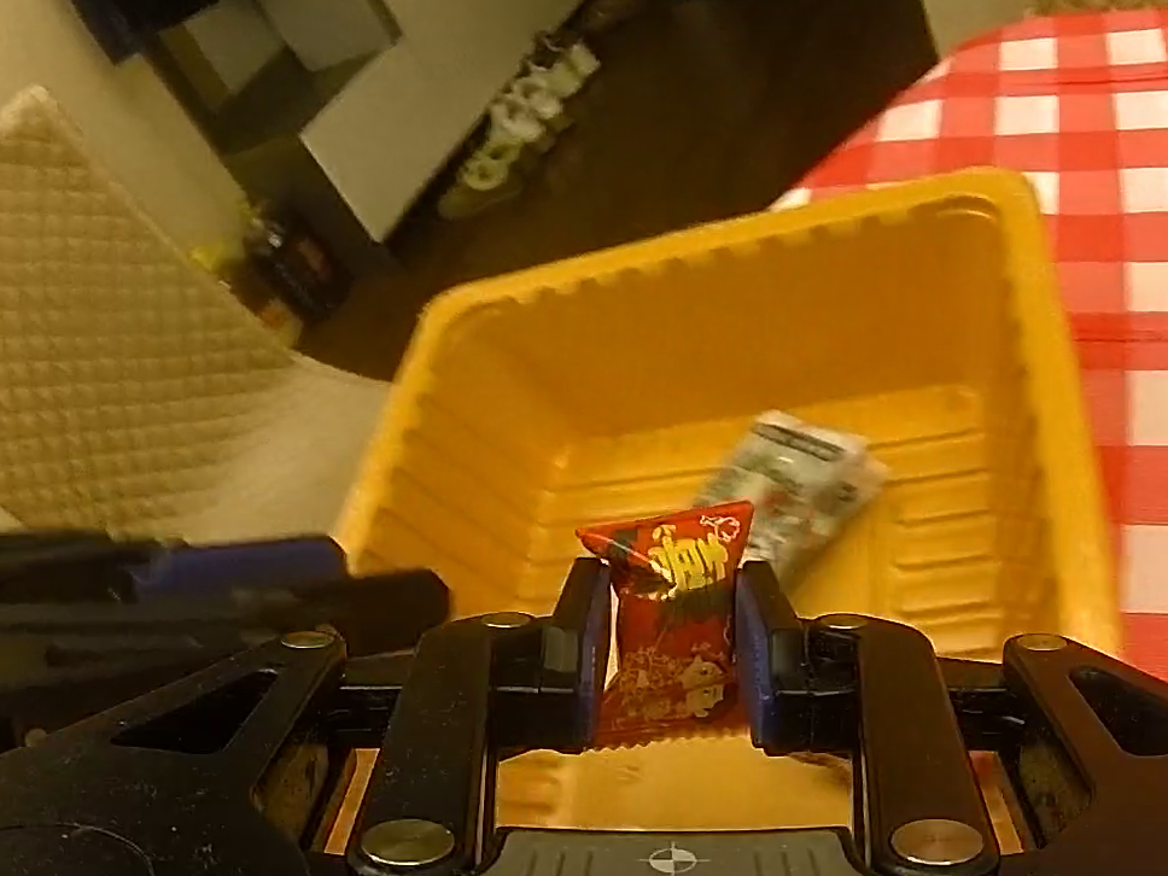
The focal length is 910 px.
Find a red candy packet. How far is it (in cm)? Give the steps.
Pixel: (676, 562)
Edge pixels: (664, 514), (682, 734)
Span in the image = √((682 - 664)² + (734 - 514)²) = 221 px
Real span ≈ 3.5 cm
Depth = focal length × real span / span in the image = 910 × 3.5 / 221 = 14.4 cm
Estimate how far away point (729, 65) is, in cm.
217.2
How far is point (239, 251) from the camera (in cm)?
200.7
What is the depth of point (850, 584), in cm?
26.3
